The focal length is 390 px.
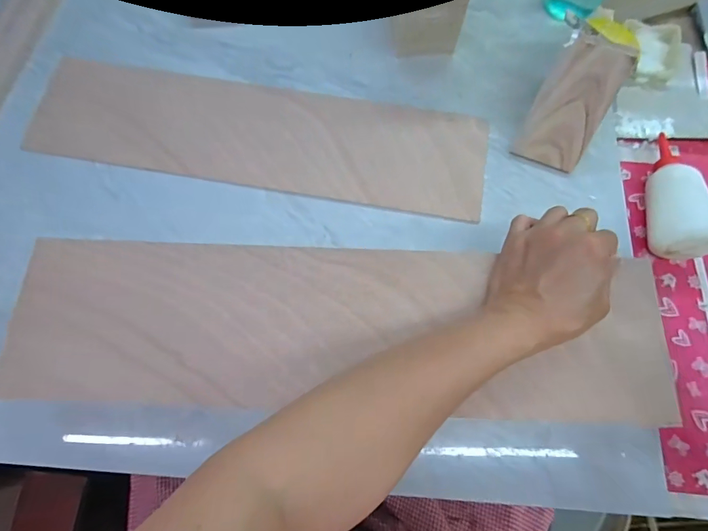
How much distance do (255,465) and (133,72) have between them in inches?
20.27

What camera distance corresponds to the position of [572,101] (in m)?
0.429

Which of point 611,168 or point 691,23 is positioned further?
point 691,23

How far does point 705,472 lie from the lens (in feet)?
1.237

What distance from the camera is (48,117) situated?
1.578 ft

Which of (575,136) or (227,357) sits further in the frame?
(575,136)

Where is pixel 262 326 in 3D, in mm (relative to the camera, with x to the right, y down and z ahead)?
(-79, 53, 337)

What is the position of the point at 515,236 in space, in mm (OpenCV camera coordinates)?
(141, -25, 339)

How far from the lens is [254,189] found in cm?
46.4

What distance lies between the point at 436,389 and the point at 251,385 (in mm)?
156

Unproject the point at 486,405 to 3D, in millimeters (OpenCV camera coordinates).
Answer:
(108, 114, 317)

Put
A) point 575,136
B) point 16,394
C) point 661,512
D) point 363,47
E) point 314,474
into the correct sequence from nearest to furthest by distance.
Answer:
1. point 314,474
2. point 16,394
3. point 661,512
4. point 575,136
5. point 363,47

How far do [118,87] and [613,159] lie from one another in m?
0.615

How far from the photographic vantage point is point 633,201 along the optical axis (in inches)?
18.69

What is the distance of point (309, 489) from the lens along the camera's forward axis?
7.89 inches

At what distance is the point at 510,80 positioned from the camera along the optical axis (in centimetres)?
49.8

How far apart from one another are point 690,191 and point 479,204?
0.740 feet

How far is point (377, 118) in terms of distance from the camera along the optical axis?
476 millimetres

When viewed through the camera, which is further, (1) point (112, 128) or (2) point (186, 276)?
(1) point (112, 128)

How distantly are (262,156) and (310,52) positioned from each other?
0.161 meters

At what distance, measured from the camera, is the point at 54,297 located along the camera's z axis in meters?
0.330

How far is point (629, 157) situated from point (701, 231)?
131 millimetres

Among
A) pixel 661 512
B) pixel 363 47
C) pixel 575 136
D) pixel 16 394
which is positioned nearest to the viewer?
pixel 16 394
